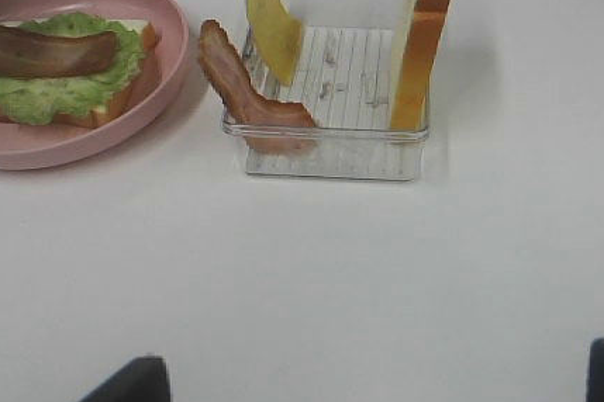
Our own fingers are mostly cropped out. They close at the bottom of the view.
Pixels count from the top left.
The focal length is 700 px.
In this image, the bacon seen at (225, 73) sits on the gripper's left.
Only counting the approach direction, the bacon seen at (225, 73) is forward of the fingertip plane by 34.9cm.
